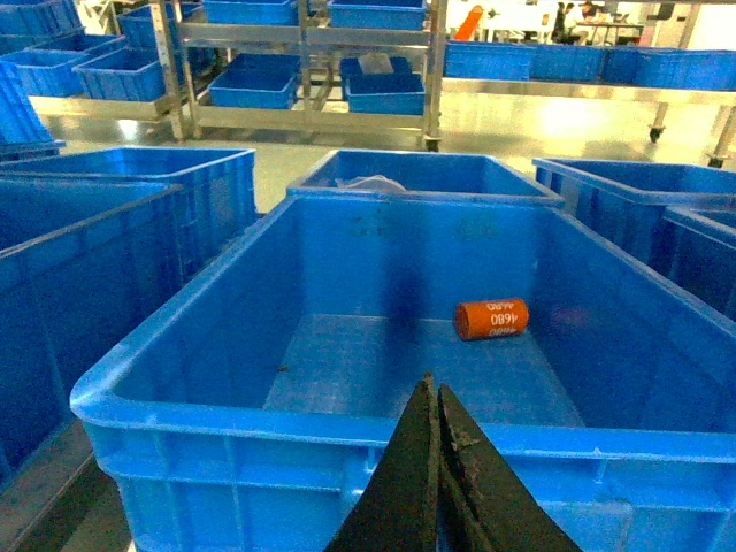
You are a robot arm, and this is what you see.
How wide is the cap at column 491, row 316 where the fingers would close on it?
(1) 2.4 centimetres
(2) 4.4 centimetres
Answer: 2
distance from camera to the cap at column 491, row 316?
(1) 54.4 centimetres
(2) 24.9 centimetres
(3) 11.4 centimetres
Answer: 1
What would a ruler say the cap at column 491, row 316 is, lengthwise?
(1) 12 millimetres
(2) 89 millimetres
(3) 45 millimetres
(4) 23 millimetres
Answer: 2
